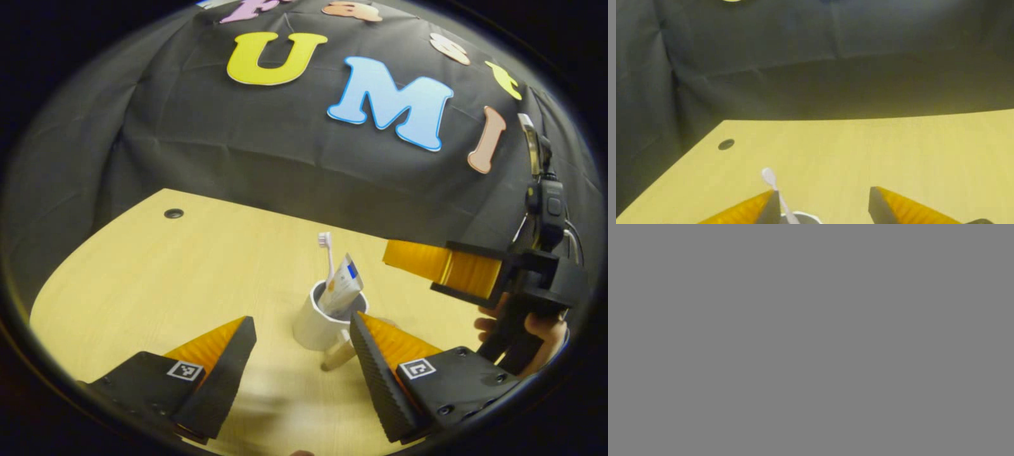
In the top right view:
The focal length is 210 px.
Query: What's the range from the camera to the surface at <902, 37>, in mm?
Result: Approximately 426 mm.
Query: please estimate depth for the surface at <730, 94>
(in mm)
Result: 778 mm, roughly.
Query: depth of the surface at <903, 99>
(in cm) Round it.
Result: I'd estimate 51 cm.
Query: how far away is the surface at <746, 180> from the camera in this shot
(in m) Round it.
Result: Somewhere near 0.42 m.
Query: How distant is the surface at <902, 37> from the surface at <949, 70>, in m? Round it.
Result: It's about 0.14 m.
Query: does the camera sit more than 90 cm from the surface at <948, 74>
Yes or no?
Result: no
